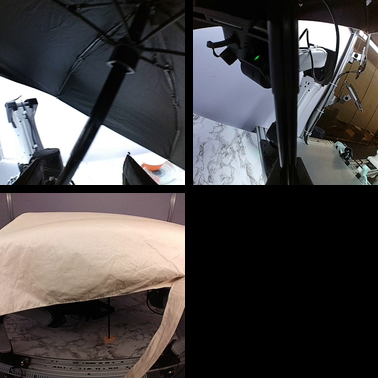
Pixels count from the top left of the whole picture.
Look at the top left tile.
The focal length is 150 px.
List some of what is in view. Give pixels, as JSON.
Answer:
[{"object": "shaft", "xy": [96, 116]}, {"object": "black underside", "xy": [33, 43]}]

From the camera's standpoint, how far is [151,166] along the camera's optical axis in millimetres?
613

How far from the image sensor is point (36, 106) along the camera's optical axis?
15.97 inches

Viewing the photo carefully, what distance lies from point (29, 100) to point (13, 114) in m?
0.064

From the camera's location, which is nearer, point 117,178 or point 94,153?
point 117,178

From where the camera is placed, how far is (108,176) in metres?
0.638

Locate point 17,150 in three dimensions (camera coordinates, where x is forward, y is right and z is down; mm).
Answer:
(756, -433, 344)

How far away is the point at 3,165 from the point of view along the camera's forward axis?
675mm

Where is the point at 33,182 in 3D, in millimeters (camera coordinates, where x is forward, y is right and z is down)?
(70, -33, 52)

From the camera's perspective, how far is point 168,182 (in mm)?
525

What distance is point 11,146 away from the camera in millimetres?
748

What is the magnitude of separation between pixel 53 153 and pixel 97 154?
60.8 centimetres

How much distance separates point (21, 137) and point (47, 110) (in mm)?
429

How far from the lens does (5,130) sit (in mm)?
738

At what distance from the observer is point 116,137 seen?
81.9 cm

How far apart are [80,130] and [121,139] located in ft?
0.785

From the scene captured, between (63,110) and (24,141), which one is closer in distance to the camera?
(24,141)

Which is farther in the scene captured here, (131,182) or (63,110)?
(63,110)
